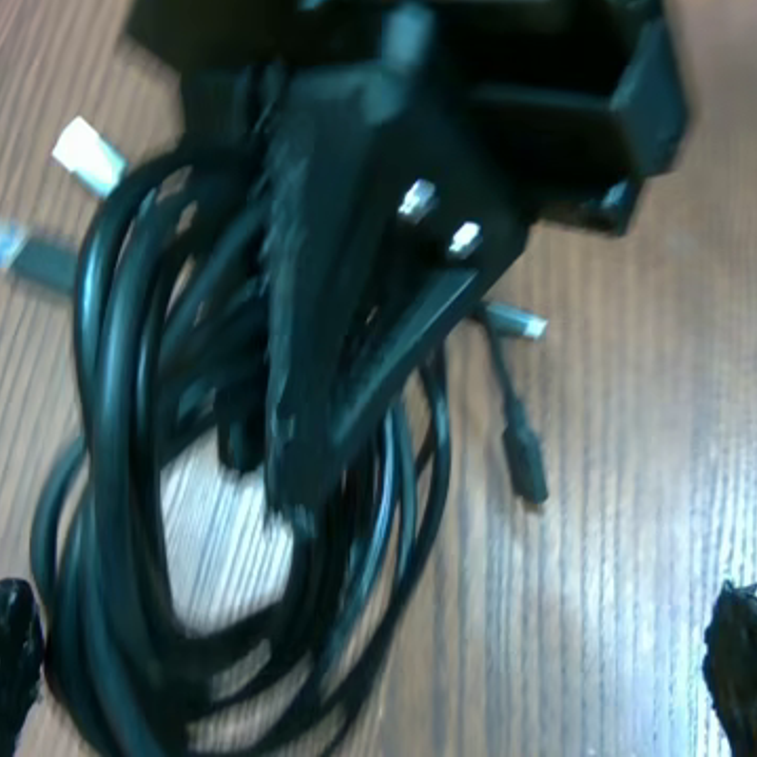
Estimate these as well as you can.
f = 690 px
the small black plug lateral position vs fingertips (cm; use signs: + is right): 6.0
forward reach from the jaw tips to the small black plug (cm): 19.1
